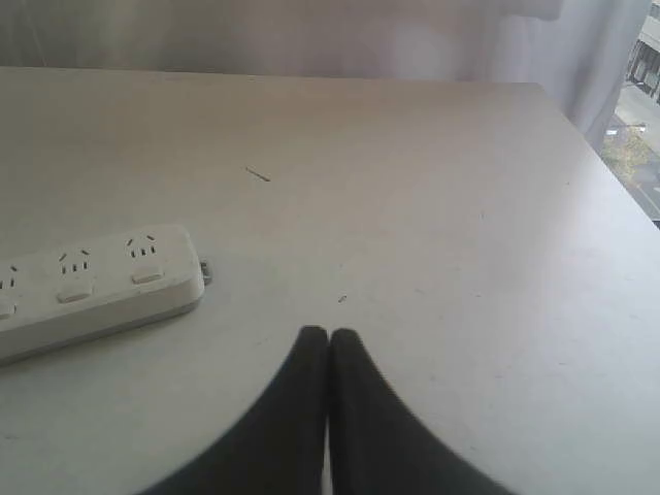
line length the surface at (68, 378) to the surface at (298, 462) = 0.276 meters
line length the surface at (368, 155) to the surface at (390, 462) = 0.460 meters
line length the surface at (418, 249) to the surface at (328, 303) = 0.090 meters
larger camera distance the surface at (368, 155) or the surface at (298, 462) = the surface at (368, 155)
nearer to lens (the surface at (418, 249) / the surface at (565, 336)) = the surface at (565, 336)
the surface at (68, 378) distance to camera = 0.292 meters
